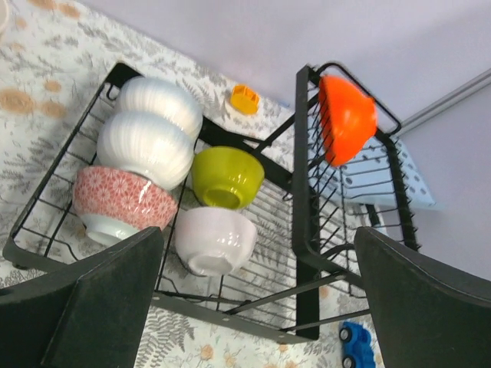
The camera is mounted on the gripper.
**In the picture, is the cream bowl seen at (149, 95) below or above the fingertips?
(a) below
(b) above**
(b) above

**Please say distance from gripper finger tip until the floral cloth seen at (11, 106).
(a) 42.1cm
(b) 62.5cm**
(a) 42.1cm

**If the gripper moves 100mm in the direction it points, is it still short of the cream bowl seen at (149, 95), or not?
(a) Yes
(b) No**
(a) Yes

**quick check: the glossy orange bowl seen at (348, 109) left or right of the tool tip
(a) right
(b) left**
(a) right

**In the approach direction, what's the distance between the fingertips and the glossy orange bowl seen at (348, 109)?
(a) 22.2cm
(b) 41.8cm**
(a) 22.2cm

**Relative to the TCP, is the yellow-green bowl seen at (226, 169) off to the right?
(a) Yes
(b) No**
(b) No

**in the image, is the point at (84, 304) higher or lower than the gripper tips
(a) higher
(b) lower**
(b) lower

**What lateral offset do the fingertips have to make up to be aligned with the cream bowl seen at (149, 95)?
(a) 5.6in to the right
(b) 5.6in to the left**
(b) 5.6in to the left

